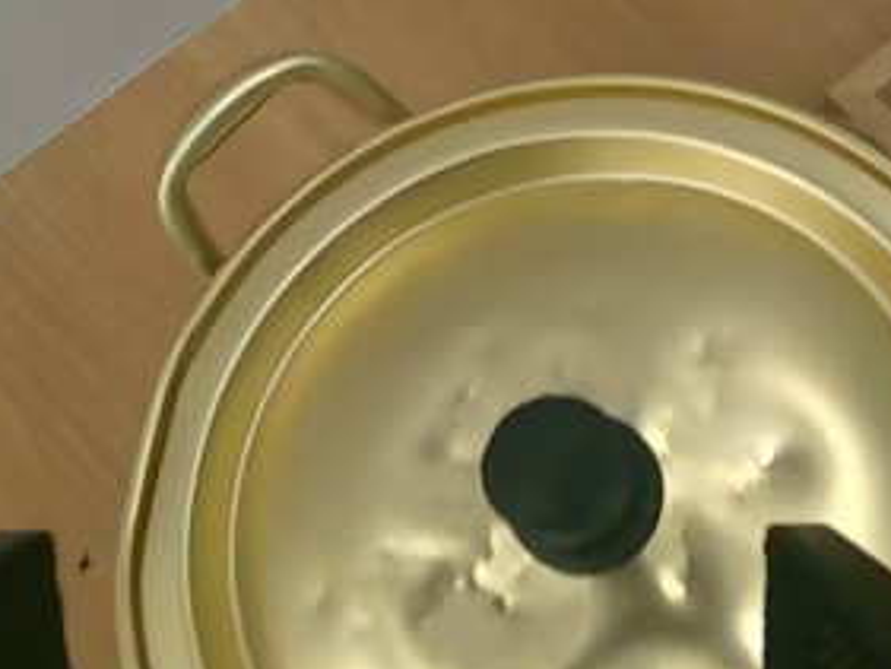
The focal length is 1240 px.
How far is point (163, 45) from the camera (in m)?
0.363
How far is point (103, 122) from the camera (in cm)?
36.1
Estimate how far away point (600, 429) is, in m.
0.192
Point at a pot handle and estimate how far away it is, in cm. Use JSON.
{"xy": [248, 93], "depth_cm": 24.4}
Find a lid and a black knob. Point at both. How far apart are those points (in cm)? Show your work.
Lid: pixel (642, 331), depth ≈ 22.7 cm
Black knob: pixel (572, 474), depth ≈ 19.1 cm
Gap in the image plane ≈ 2.4 cm
Depth gap = 22.7 - 19.1 = 3.6 cm
Straight-line distance = √(gap in the image plane² + depth gap²) = √(2.4² + 3.6²) = 4.3 cm
